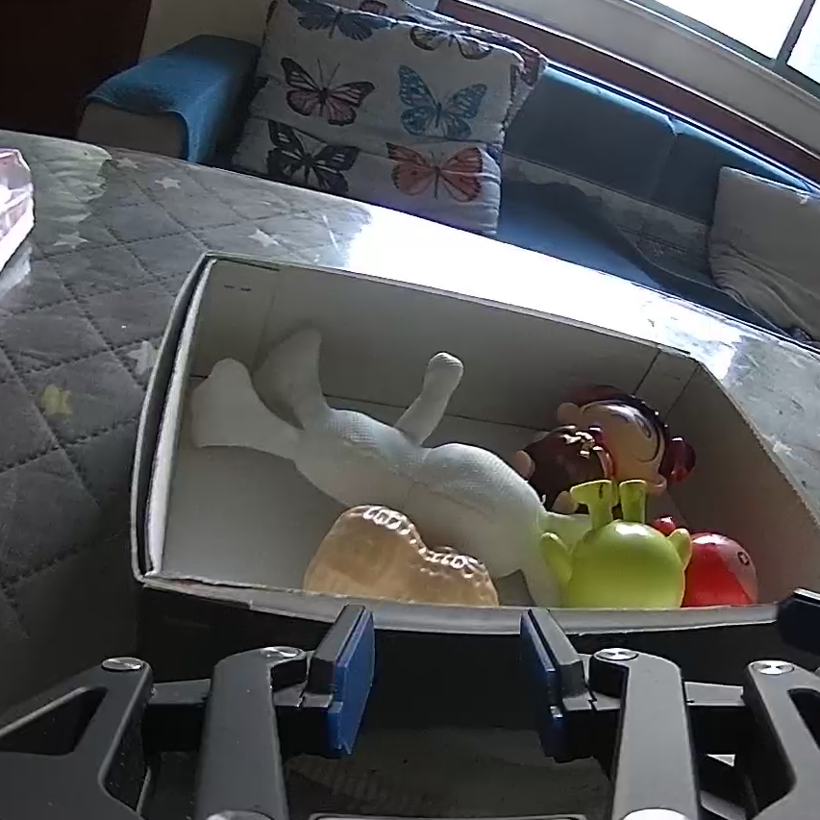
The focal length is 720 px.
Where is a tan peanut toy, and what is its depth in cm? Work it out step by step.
Pixel: (396, 559)
Opposite edges: (318, 547), (480, 562)
Size in the image = √((480 − 318)² + (562 − 547)²) = 163 px
Actual size ≈ 5.6 cm
Distance from the camera = focal length × actual size / size in the image = 720 × 5.6 / 163 = 24.7 cm
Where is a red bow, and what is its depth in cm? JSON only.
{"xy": [679, 462], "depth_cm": 35.1}
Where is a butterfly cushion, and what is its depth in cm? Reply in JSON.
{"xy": [390, 145], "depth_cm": 148.3}
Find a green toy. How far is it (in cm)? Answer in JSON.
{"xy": [622, 562], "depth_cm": 26.0}
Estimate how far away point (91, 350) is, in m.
0.329
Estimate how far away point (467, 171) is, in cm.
152.4
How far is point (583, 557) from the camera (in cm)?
26.4
